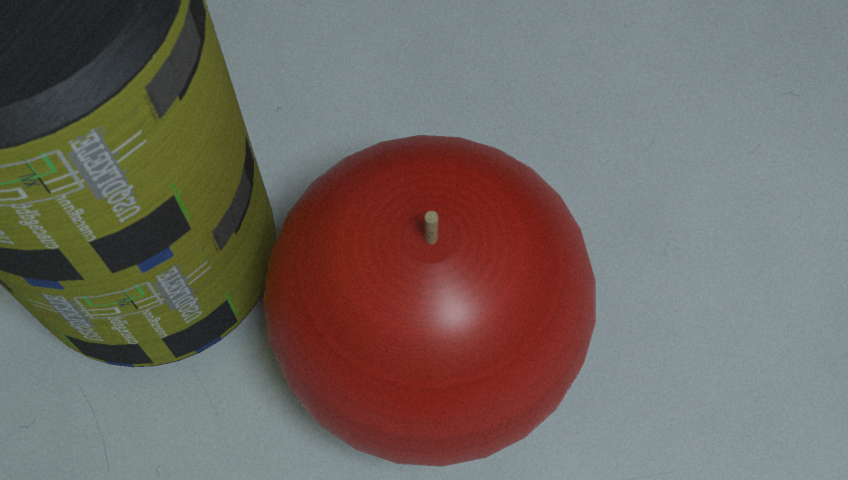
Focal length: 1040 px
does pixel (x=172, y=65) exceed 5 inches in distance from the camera Yep.
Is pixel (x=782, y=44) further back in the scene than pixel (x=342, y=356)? Yep.
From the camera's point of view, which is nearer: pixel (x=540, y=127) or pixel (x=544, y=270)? Pixel (x=544, y=270).
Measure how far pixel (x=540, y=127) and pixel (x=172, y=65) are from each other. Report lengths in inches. Approx. 6 inches.
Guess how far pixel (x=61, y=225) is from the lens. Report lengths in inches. Approx. 7 inches.
